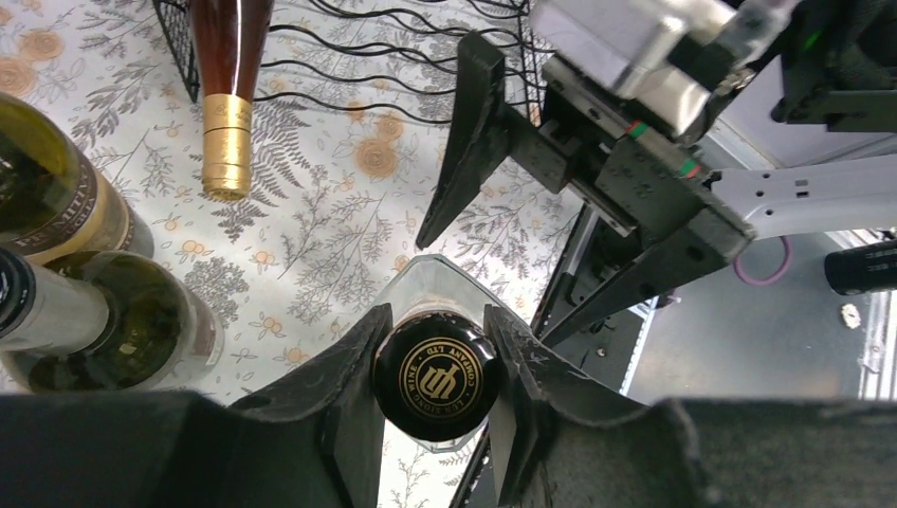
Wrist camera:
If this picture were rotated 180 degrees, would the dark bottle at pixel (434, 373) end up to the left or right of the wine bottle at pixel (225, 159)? left
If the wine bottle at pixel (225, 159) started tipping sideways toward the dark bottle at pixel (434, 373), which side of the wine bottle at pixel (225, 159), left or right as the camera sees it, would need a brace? right
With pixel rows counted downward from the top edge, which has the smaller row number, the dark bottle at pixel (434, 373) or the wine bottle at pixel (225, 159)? the wine bottle
